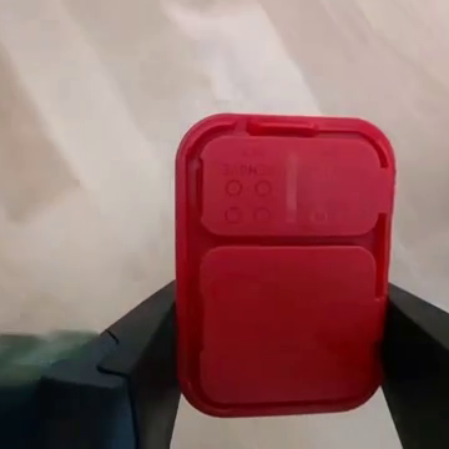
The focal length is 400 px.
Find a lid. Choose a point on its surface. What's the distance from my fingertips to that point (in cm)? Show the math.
Where the fingertips would meet: at (281, 295), depth ≈ 10.9 cm
Lid: at (284, 178), depth ≈ 8.1 cm
Forward = object depth - fingertip depth = 8.1 - 10.9 = -2.8 cm
Right of the fingertips ≈ -0.2 cm
Down from the fingertips ≈ -2.8 cm
Total distance = √(forward² + right² + down²) = √((-2.8)² + (-0.2)² + (-2.8)²) = 4.0 cm
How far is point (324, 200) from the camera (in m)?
0.082
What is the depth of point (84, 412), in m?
0.048
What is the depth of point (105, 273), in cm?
23.1
